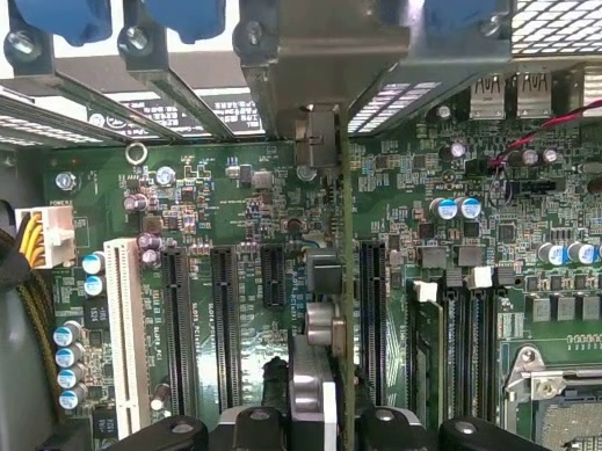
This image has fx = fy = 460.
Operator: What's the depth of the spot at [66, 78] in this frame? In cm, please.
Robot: 8.6cm
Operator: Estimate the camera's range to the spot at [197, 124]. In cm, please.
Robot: 14.9cm
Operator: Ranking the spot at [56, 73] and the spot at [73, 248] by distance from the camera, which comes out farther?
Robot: the spot at [73, 248]
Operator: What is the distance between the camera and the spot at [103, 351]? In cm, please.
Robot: 19.1cm
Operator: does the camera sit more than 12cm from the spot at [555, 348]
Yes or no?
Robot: yes
